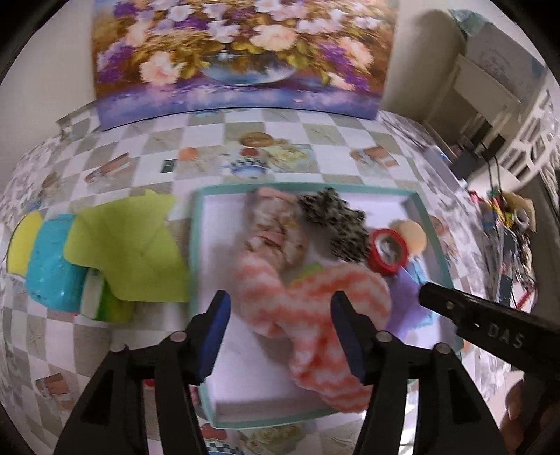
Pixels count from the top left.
* **depth to the orange-and-white zigzag cloth located at (308, 308) (mm):** 141
* **extra camera distance the spot at (308, 63) compared to the lime-green cloth located at (130, 252) (mm):** 115
* **the spot at (398, 84) minus the spot at (296, 71) depth (mm):** 85
